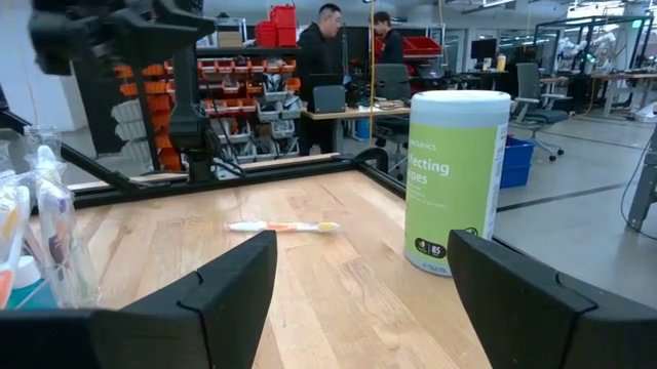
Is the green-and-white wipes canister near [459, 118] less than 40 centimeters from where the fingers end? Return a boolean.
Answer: True
